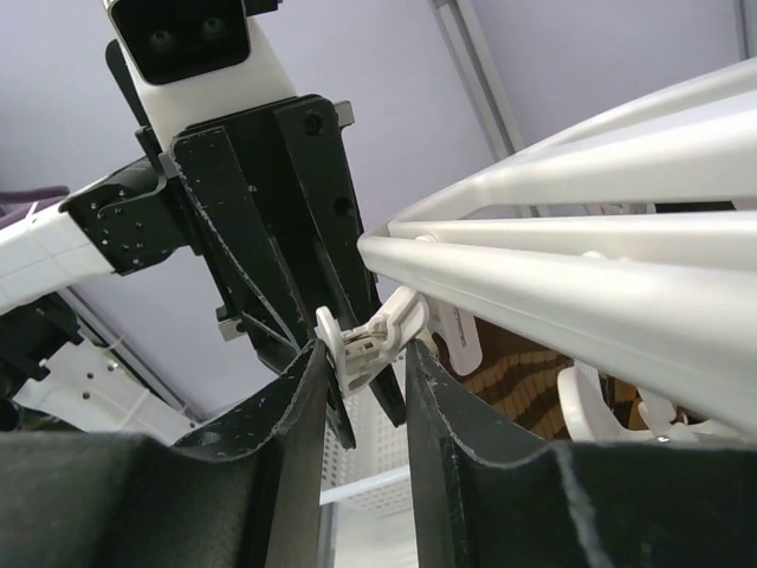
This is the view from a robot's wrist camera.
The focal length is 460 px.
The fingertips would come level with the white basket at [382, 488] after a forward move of 2.4 inches.
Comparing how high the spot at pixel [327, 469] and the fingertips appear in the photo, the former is lower.
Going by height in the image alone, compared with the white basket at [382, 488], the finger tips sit higher.
